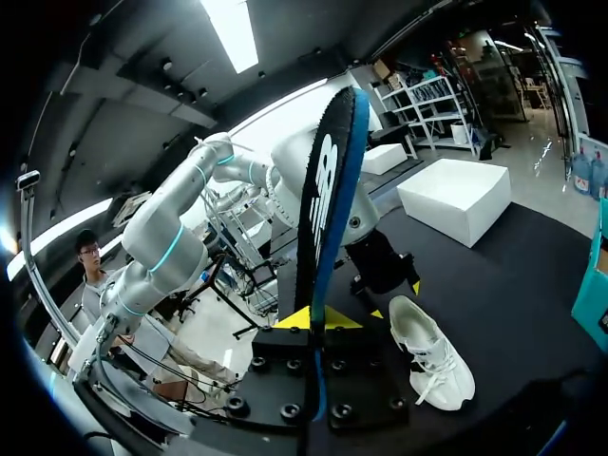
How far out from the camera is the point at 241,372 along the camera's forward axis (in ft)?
4.729

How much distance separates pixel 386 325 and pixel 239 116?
493.4 centimetres

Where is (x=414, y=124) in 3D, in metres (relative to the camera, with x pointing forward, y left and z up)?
(3.557, -2.114, 2.399)

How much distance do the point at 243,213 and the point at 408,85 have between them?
441.1 centimetres

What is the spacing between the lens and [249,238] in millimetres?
2120

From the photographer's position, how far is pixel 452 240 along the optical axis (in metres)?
0.553

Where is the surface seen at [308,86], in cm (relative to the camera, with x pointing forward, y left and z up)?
(374.5, 24.1, 343.3)

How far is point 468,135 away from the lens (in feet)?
7.480

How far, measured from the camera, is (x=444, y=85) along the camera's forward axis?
2060 millimetres

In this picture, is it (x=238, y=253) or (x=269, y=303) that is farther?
(x=238, y=253)

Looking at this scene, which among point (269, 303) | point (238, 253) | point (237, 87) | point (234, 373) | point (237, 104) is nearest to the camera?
point (234, 373)

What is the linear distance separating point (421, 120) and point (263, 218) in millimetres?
4020

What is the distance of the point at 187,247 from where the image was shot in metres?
0.321

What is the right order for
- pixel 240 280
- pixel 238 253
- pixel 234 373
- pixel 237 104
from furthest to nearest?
1. pixel 237 104
2. pixel 240 280
3. pixel 238 253
4. pixel 234 373

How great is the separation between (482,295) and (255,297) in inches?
78.96

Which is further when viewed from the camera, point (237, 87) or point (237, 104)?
point (237, 104)

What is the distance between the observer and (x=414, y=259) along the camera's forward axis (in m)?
0.595

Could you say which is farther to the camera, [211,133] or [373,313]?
[211,133]

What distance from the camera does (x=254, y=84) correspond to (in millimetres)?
3541

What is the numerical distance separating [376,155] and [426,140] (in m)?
3.520

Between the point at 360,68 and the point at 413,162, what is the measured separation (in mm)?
4376

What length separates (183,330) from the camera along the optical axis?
2760 mm

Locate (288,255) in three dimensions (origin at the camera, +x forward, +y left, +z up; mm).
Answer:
(1237, 189, -133)
